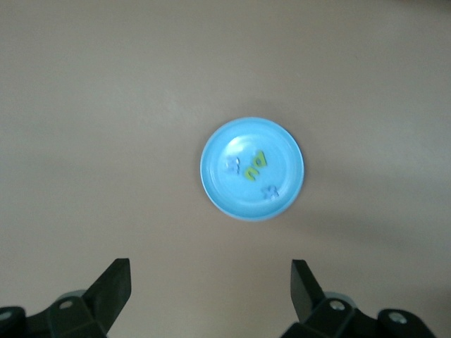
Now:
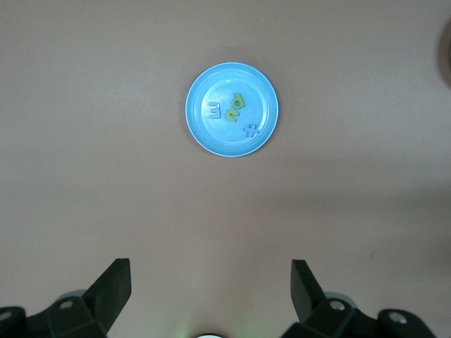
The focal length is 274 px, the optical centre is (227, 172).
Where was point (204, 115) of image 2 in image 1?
[221, 169]
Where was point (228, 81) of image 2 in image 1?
[252, 136]
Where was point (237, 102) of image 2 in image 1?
[258, 160]
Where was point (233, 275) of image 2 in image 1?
out of view
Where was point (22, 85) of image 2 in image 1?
[36, 110]
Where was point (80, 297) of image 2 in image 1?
on the gripper
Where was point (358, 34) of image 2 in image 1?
[404, 105]
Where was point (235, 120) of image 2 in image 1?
[253, 179]
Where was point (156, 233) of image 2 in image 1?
[151, 285]
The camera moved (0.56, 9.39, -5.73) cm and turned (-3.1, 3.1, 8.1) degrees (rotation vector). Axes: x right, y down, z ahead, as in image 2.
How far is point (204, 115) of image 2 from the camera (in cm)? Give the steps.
Same point in image 1: (221, 169)
Lens distortion: small
Corrected for the turn = (221, 169) rotated by (3.1, -3.1, -8.1) degrees = (205, 156)
Parallax in y = 156 - 115 = 41 px
Pixels from centre = 156 - 172 = -16 px
Depth = (focal length * move down - pixels from centre * move ahead) / parallax = (274 * 9.39 - (-16) * (-5.73)) / 41 = (2572.86 - 91.68) / 41 = 2481.18 / 41 = 60.5 cm
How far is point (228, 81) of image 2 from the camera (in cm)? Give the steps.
Same point in image 1: (252, 136)
Lens distortion: small
Corrected for the turn = (252, 136) rotated by (3.1, -3.1, -8.1) degrees = (231, 119)
Parallax in y = 119 - 81 = 38 px
Pixels from centre = 119 - 172 = -53 px
Depth = (focal length * move down - pixels from centre * move ahead) / parallax = (274 * 9.39 - (-53) * (-5.73)) / 38 = (2572.86 - 303.69) / 38 = 2269.17 / 38 = 59.7 cm
